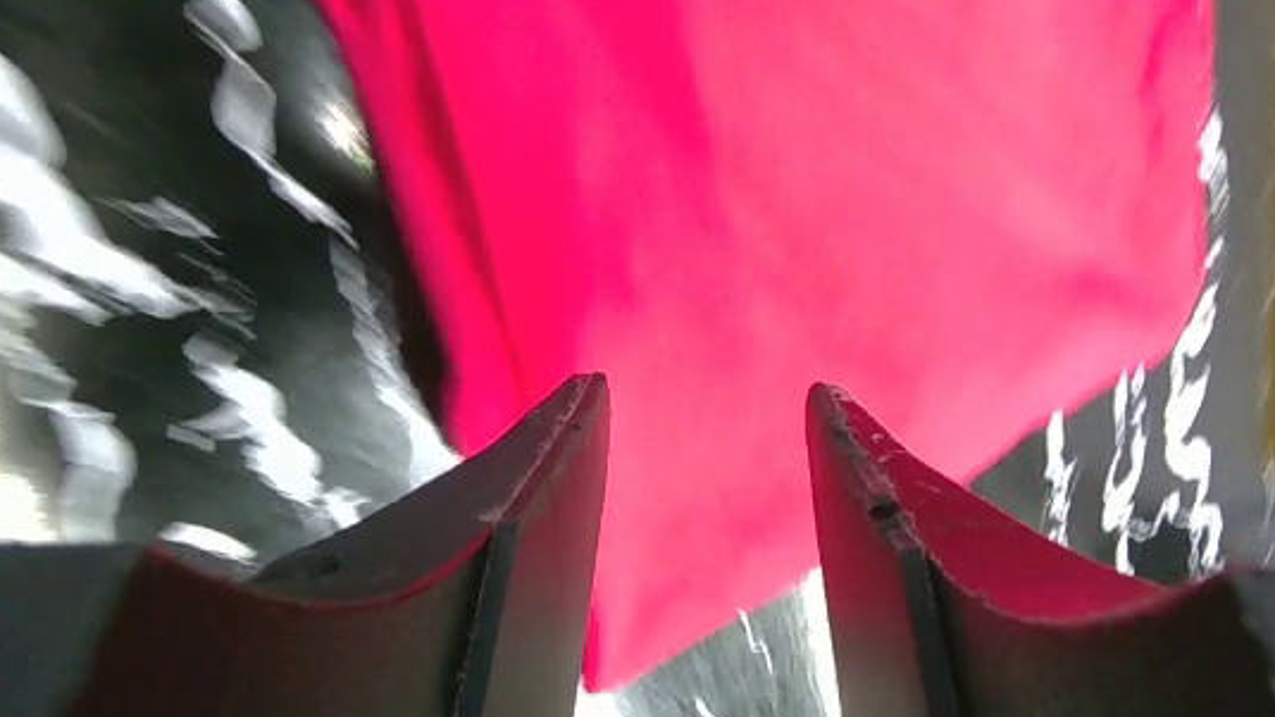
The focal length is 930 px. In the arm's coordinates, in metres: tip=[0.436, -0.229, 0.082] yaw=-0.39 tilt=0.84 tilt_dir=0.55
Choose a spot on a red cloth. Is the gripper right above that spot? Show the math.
Red cloth: pixel (775, 36)
Spot straight below the gripper: (582, 334)
Offset right in the image ≈ 0.043 m
Offset up in the image ≈ 0.059 m
Image right, in the arm's axes = (cos(yaw), sin(yaw)) = (cos(-0.39), sin(-0.39)) = (0.925, -0.380)
Image up, in the arm's axes = (-sin(yaw), cos(yaw)) = (0.380, 0.925)
Move = offset right × image right + offset up × image up = 0.043 × (0.925, -0.380) + 0.059 × (0.380, 0.925) = (0.062, 0.038) m
Goal = tip + move = (0.436, -0.229) + (0.062, 0.038) = (0.498, -0.191) m
Distance to move = √(0.062² + 0.038²) = 0.073 m
Lined up (within 0.02 m)? 0.073 ≥ 0.02, so no
